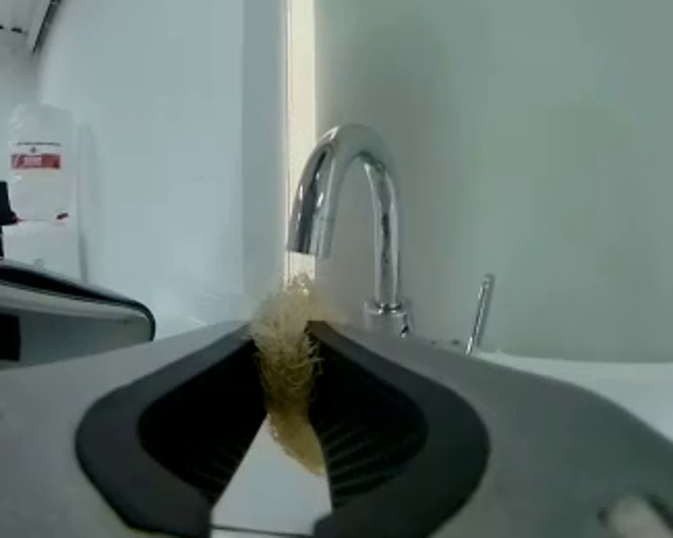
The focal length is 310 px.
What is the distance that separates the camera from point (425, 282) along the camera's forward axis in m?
0.48

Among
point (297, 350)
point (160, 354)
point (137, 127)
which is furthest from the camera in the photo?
point (137, 127)

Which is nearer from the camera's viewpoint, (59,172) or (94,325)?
(94,325)

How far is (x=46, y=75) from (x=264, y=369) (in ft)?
10.26

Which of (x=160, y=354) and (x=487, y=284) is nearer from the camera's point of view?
(x=160, y=354)

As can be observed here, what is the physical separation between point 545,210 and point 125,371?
45.6cm

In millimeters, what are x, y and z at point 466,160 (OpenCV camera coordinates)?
(187, -142, 411)

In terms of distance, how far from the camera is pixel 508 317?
43.1cm

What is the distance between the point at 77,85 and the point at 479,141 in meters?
1.64

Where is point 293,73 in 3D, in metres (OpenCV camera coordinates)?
(-0.075, -0.356, 0.495)

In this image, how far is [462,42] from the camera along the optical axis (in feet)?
1.19

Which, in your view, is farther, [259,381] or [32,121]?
[32,121]

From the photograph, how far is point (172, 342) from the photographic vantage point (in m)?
0.09

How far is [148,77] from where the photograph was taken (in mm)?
580

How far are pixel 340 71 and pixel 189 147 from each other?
318 mm

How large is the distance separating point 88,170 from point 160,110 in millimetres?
651

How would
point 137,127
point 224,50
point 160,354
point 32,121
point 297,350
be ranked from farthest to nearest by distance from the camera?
point 32,121, point 137,127, point 224,50, point 297,350, point 160,354

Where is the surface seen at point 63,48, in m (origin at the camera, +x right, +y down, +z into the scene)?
(-1.754, -1.287, 1.202)

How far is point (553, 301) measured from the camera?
0.40 metres

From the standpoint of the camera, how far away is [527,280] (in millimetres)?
409

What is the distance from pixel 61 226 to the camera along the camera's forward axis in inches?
38.01

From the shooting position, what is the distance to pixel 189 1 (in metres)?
0.45

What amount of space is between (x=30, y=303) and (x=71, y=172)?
4.299 ft
